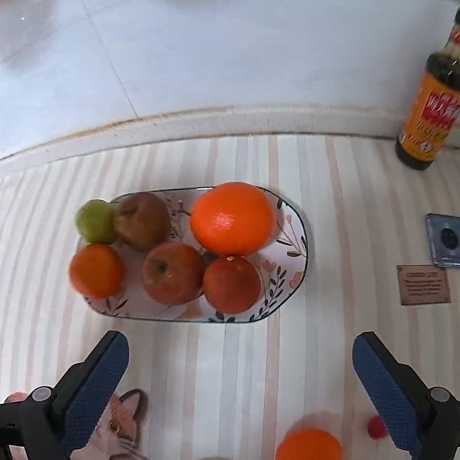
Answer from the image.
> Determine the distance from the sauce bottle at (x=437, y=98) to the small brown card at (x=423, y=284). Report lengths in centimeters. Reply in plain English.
Between the sauce bottle at (x=437, y=98) and the small brown card at (x=423, y=284), the distance is 22.0 centimeters.
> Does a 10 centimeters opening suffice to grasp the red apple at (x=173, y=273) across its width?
yes
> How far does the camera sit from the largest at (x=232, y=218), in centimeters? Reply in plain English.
Looking through the camera, the largest at (x=232, y=218) is about 25.5 centimeters away.
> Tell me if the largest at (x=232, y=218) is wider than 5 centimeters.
yes
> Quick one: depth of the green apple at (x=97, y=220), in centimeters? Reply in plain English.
Along the camera's viewing axis, the green apple at (x=97, y=220) is 28.7 centimeters out.
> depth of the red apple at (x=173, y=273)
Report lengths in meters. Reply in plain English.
The depth of the red apple at (x=173, y=273) is 0.252 meters.
